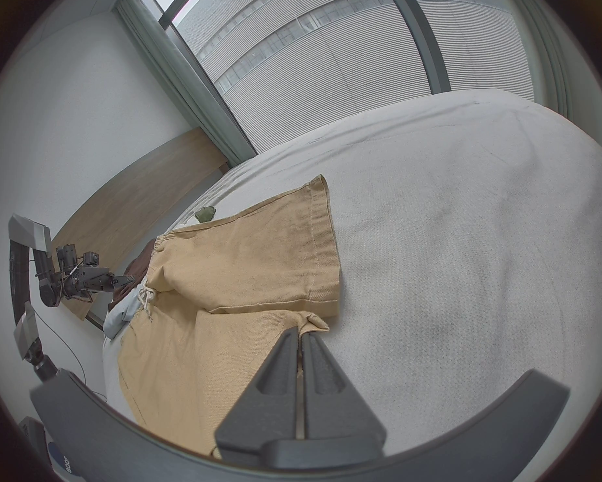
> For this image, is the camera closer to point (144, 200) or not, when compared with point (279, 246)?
No
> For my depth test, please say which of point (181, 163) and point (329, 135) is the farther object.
Point (181, 163)
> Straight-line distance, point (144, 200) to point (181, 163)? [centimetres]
38.4cm
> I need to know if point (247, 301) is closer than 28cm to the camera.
Yes
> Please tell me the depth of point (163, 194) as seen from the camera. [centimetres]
86.9cm
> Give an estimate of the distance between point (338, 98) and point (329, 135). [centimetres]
56.9cm
